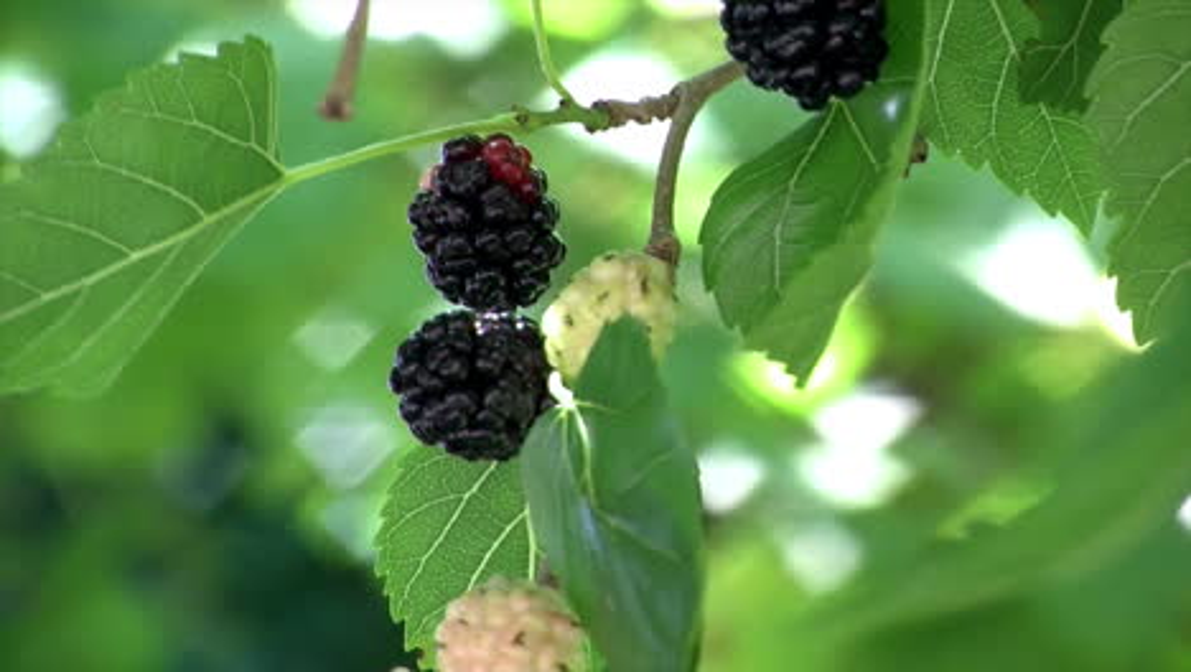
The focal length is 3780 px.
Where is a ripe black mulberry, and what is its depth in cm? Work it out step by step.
Location: (487, 225)
Opposite edges: (469, 136), (505, 309)
Apparent size = √((505 - 469)² + (309 - 136)²) = 177 px
Actual size ≈ 1.9 cm
Depth = focal length × actual size / apparent size = 3780 × 1.9 / 177 = 40.6 cm
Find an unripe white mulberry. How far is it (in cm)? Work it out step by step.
Location: (609, 304)
Opposite edges: (548, 342), (673, 271)
Apparent size = √((673 - 548)² + (342 - 271)²) = 144 px
Actual size ≈ 1.5 cm
Depth = focal length × actual size / apparent size = 3780 × 1.5 / 144 = 39.4 cm
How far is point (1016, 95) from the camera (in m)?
0.412
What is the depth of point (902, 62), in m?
0.391
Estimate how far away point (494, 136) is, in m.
0.420
